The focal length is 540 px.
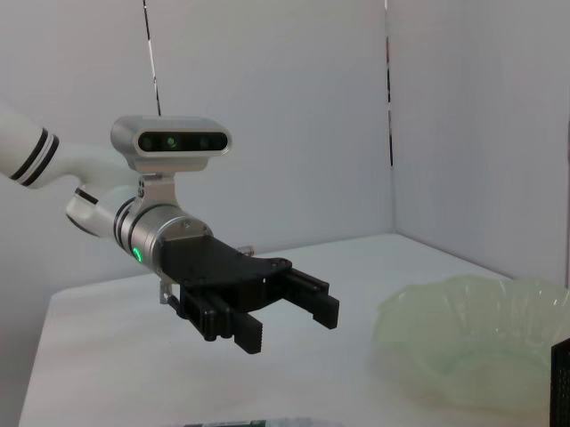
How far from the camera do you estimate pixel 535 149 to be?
0.660 metres

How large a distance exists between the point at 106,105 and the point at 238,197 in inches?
10.02

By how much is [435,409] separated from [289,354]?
0.547 ft

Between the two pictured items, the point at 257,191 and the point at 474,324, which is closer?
the point at 474,324

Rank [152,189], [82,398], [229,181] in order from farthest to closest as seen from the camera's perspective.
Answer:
[229,181], [82,398], [152,189]

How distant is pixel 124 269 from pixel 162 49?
35.7 cm

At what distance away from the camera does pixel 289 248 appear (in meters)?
0.971

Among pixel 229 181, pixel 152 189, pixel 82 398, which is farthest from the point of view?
pixel 229 181

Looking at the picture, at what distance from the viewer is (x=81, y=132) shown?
837mm

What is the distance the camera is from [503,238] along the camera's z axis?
74.0cm

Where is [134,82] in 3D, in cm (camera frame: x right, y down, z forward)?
(-24.4, -20.6, 84.3)

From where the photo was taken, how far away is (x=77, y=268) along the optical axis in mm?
861

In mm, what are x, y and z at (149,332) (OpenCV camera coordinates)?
(-169, 140, 646)

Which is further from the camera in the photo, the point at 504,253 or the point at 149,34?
the point at 149,34

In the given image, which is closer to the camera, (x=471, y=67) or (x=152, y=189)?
(x=152, y=189)

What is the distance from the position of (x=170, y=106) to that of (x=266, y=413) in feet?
1.828

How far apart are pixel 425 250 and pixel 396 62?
1.064 feet

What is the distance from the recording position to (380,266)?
82.7 cm

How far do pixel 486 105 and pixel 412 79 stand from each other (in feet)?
0.616

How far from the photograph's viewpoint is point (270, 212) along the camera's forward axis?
3.116 ft

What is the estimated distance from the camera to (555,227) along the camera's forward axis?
25.60 inches

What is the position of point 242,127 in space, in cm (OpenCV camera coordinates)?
(-8.1, -14.7, 90.5)

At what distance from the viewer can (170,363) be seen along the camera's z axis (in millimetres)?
564
